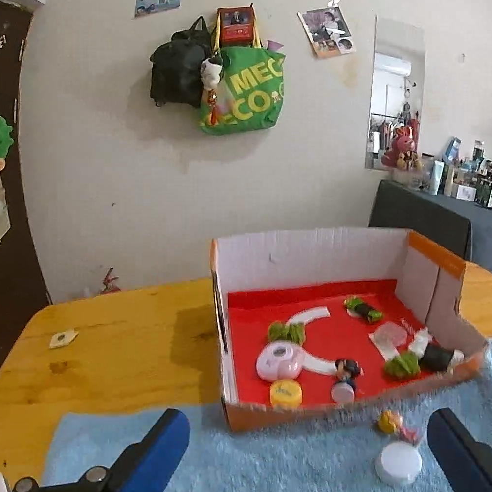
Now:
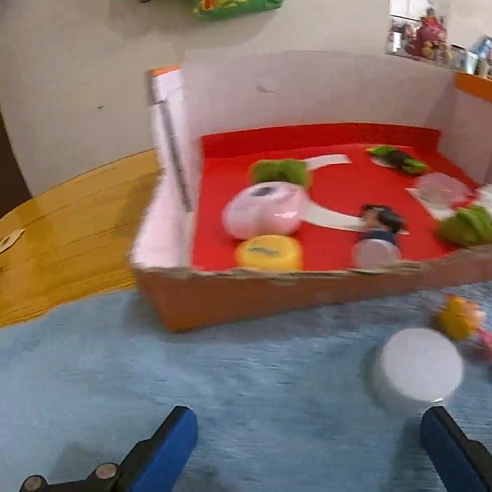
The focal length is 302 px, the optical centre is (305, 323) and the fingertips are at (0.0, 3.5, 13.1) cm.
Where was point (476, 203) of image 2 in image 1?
[410, 346]
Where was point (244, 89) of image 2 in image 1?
[260, 261]
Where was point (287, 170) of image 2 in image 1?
[292, 333]
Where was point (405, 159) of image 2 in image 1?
[369, 310]
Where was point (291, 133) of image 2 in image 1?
[291, 291]
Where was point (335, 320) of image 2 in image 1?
[322, 427]
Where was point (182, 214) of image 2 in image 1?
[227, 358]
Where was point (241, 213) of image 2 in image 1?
[269, 366]
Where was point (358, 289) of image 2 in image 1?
[333, 412]
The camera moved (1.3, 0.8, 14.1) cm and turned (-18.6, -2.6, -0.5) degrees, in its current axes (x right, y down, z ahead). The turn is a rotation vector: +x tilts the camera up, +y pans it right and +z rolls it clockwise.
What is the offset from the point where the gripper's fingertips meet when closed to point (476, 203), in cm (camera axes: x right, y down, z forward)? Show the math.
In image 1: (410, 346)
Lens distortion: too large to triangulate
Estimated depth ≈ 17.9 cm
Right of the camera ≈ 12.3 cm
Down from the camera ≈ -8.7 cm
From the fingertips = (right, down, depth) − fingertips = (12.3, -8.7, 17.9) − (0.0, 3.5, 13.1) = (12.3, -12.2, 4.8) cm
Is that point where the fingertips would close? no
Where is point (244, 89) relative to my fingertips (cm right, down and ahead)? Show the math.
In image 1: (260, 261)
Lens distortion: too large to triangulate
Estimated depth ≈ 21.0 cm
Right of the camera ≈ -5.6 cm
Down from the camera ≈ -21.4 cm
From the fingertips = (right, down, depth) − fingertips = (-5.6, -21.4, 21.0) − (0.0, 3.5, 13.1) = (-5.6, -24.9, 7.9) cm
Is that point where the fingertips would close? no
